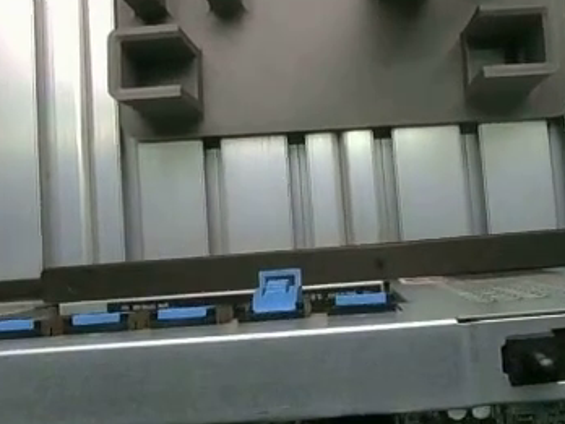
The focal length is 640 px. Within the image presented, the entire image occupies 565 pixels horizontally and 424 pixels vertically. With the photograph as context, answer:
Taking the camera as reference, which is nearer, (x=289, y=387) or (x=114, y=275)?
(x=289, y=387)

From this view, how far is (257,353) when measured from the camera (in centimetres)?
12.5

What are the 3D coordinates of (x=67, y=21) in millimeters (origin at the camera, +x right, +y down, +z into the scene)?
(-106, -94, 318)

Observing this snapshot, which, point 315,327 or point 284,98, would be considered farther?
point 284,98

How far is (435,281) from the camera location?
0.810 feet

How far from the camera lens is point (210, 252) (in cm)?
30.1

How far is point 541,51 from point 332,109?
9.5 centimetres

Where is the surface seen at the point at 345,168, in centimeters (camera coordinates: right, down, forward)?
(2.9, -2.1, 29.7)

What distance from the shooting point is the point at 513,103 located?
28.7 centimetres

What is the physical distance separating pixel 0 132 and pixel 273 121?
0.443 ft

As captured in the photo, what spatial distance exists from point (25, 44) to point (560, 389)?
29.4cm

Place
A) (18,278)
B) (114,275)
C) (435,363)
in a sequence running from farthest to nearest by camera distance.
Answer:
(18,278)
(114,275)
(435,363)

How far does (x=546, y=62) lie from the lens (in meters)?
0.250

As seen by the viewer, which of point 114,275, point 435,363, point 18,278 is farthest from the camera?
point 18,278

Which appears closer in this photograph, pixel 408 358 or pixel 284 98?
pixel 408 358

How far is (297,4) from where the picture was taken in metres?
0.301

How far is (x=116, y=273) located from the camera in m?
0.287

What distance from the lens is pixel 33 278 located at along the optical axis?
12.06 inches

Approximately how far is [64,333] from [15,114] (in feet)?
0.655

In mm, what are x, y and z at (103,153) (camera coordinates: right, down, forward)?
(-86, -28, 311)

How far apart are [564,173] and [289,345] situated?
0.209 m

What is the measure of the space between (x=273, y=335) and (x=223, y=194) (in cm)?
18.3

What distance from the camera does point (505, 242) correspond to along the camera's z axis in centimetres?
27.1
